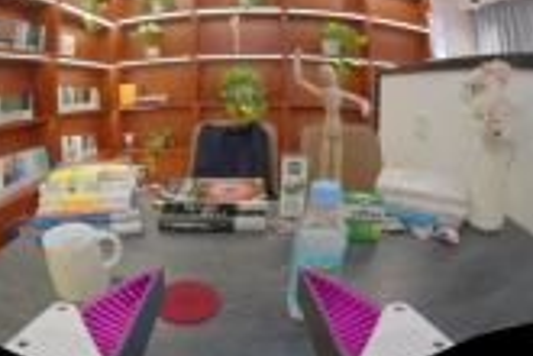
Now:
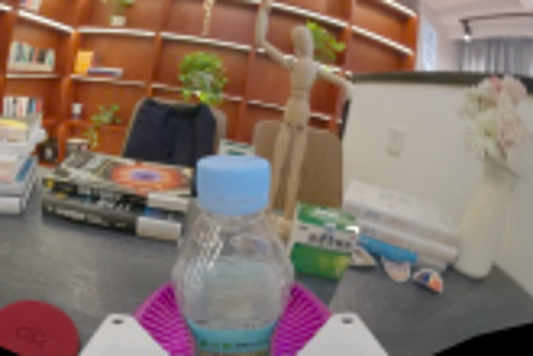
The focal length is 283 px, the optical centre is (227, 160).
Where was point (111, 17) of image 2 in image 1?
[145, 49]
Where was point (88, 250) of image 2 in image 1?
[205, 246]
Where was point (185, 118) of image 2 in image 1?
[241, 135]
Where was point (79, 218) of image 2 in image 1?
[190, 227]
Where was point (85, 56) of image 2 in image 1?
[128, 89]
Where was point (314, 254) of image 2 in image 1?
[358, 224]
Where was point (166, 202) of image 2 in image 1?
[252, 205]
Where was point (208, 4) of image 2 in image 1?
[234, 22]
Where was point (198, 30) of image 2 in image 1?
[230, 48]
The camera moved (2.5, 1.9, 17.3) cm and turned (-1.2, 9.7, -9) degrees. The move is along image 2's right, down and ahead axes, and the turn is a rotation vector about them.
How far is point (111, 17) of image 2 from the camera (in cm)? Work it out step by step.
In image 1: (145, 49)
Lens distortion: too large to triangulate
Depth ≈ 215.3 cm
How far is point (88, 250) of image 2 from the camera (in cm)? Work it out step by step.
In image 1: (205, 246)
Lens distortion: too large to triangulate
Depth ≈ 30.6 cm
